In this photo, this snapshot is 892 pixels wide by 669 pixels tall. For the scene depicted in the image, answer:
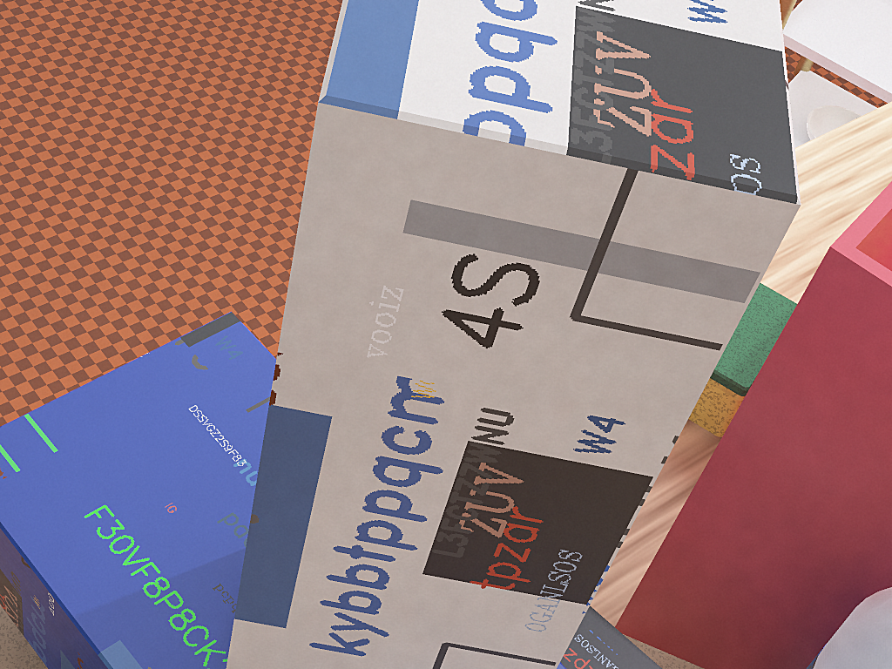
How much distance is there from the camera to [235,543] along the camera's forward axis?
1.274 ft

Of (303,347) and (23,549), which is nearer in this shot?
(303,347)

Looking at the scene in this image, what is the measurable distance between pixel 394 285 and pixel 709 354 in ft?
0.16

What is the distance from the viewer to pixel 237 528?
392 millimetres

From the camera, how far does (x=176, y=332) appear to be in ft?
5.16

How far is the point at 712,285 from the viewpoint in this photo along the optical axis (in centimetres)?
20.3

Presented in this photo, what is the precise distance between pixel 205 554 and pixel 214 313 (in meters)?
1.24

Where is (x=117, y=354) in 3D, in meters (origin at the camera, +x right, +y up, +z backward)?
(-0.353, -0.022, -1.537)

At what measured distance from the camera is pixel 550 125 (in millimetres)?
190

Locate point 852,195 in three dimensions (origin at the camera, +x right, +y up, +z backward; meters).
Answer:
(0.218, 0.075, -0.768)

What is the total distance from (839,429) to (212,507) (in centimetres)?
18.8

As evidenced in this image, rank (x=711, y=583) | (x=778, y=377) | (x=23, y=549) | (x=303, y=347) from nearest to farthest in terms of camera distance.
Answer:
(x=303, y=347), (x=23, y=549), (x=778, y=377), (x=711, y=583)

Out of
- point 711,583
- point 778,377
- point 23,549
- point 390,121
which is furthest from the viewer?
point 711,583

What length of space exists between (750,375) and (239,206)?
3.859ft

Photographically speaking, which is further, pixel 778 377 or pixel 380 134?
pixel 778 377

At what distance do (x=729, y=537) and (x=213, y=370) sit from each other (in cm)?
18.8

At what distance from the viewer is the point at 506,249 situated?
20.2 centimetres

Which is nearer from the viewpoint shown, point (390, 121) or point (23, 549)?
point (390, 121)

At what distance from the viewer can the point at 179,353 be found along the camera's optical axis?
42.7 cm

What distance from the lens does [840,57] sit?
68.17 inches

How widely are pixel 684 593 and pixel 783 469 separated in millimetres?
85

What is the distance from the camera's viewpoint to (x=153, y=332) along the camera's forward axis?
1.57 metres

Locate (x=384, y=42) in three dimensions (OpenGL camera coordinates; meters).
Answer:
(-0.008, 0.040, -0.195)
